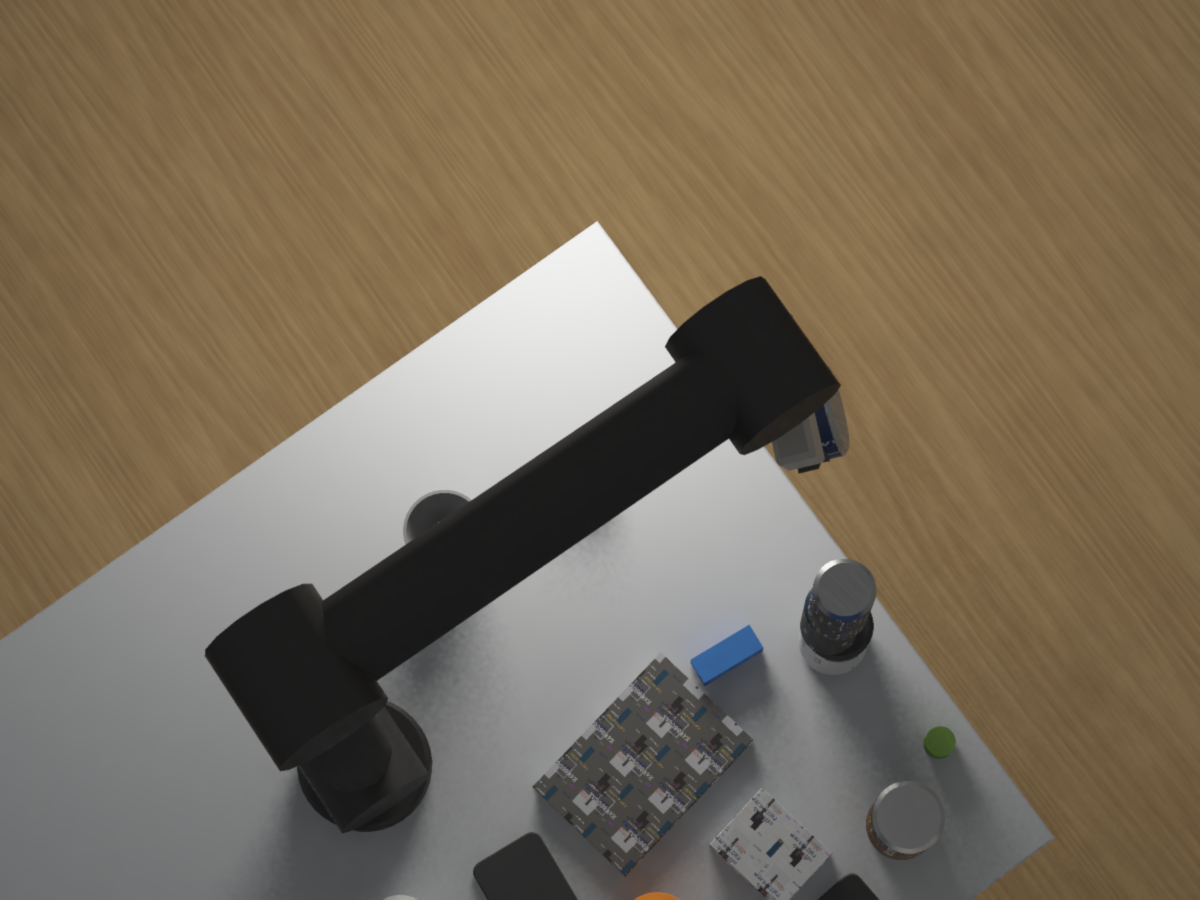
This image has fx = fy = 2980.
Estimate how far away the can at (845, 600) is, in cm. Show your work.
True size ≈ 5.1 cm
Edge pixels: (812, 589), (870, 609)
Size in the image = √((870 - 812)² + (609 - 589)²) = 61 px
Distance from the camera = focal length × true size / size in the image = 2980 × 5.1 / 61 = 249.1 cm
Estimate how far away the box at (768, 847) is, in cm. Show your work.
True size ≈ 8.9 cm
Edge pixels: (735, 816), (805, 882)
Size in the image = √((805 - 735)² + (882 - 816)²) = 96 px
Distance from the camera = focal length × true size / size in the image = 2980 × 8.9 / 96 = 276.3 cm
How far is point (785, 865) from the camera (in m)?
2.798
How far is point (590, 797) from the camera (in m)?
2.825
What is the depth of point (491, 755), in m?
2.855
